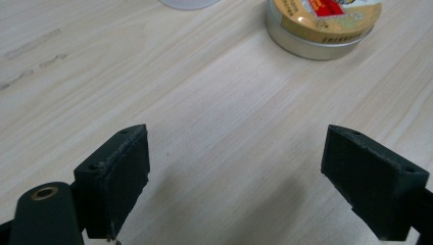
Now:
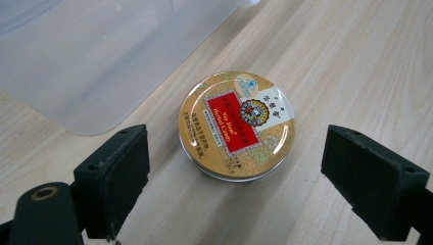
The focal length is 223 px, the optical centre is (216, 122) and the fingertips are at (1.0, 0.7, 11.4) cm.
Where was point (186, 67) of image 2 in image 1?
out of view
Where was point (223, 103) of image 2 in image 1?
out of view
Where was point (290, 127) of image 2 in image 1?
[376, 8]
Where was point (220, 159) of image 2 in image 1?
[308, 20]
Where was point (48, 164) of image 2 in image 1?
[146, 24]
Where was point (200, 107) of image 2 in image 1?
out of view
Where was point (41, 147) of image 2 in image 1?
[141, 12]
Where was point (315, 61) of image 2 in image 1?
out of view
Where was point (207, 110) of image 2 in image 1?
out of view
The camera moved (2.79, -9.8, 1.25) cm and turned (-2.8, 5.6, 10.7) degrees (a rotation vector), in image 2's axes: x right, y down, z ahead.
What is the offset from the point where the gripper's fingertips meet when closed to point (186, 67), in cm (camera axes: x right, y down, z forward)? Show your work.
Same point in image 1: out of view, so can't triangulate
Depth ≈ 17.8 cm
Right of the camera = (x − centre x) × depth ÷ focal length = (186 − 216) × 17.8 ÷ 223 = -2.4 cm
Down from the camera = (y − centre y) × depth ÷ focal length = (67 − 122) × 17.8 ÷ 223 = -4.4 cm
Offset = (right, down, depth) − fingertips = (-2.4, -4.4, 17.8) − (1.0, 0.7, 11.4) = (-3.4, -5.1, 6.4) cm
Would the fingertips close on that exact spot? no
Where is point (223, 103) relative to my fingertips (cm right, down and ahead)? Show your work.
Same point in image 1: out of view, so can't triangulate
Depth ≈ 13.7 cm
Right of the camera = (x − centre x) × depth ÷ focal length = (223 − 216) × 13.7 ÷ 223 = 0.4 cm
Down from the camera = (y − centre y) × depth ÷ focal length = (103 − 122) × 13.7 ÷ 223 = -1.2 cm
Offset = (right, down, depth) − fingertips = (0.4, -1.2, 13.7) − (1.0, 0.7, 11.4) = (-0.6, -1.9, 2.3) cm
Would the fingertips close on that exact spot? no
